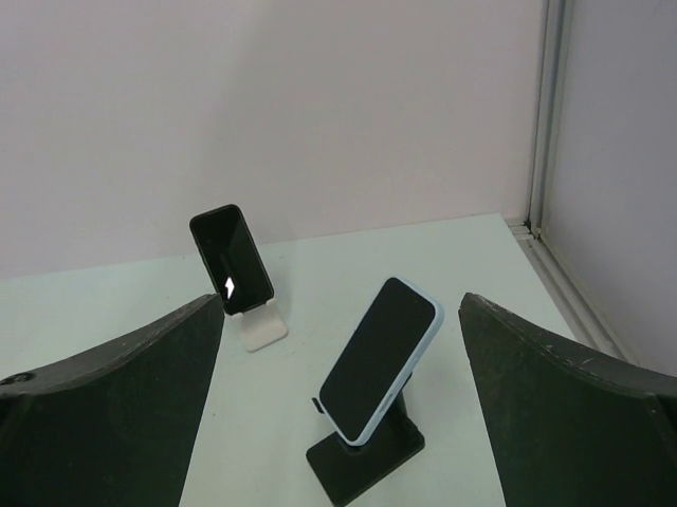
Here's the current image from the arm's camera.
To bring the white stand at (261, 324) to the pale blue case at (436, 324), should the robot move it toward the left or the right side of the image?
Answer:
right
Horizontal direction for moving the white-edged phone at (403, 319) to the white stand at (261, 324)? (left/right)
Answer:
left
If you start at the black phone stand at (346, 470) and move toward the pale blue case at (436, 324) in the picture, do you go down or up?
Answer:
up
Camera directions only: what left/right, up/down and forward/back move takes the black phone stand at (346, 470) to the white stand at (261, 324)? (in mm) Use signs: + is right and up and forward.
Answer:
[-125, 115, 205]
